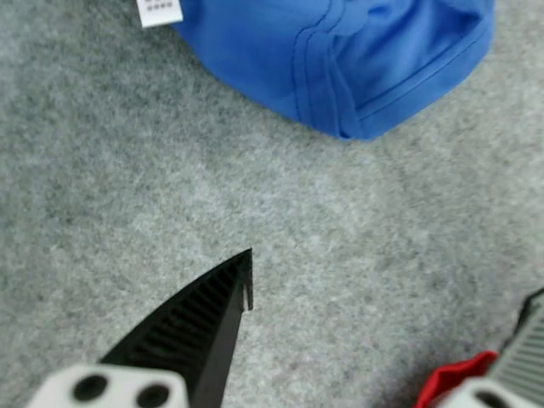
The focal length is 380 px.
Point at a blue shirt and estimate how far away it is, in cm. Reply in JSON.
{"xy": [341, 51], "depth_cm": 17.9}
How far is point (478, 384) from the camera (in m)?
0.07
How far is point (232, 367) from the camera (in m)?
0.17
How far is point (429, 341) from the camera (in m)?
0.19
